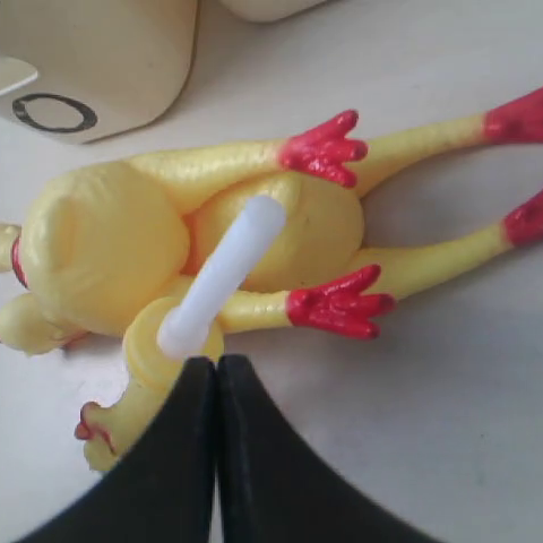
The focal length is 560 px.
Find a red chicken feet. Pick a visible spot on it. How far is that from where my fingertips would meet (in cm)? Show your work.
Where the fingertips would meet: at (213, 397), depth ~ 12.0 cm
Red chicken feet: at (335, 308), depth ~ 19.8 cm
Ahead = object depth - fingertip depth = 19.8 - 12.0 = 7.8 cm
Right of the fingertips ~ 4.3 cm
Down from the fingertips ~ -1.1 cm
Straight-line distance = sqrt(ahead**2 + right**2 + down**2) = sqrt(7.8**2 + 4.3**2 + (-1.1)**2) = 9.0 cm
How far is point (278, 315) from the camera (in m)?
0.216
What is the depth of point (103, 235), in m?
0.237
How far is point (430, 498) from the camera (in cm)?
24.3
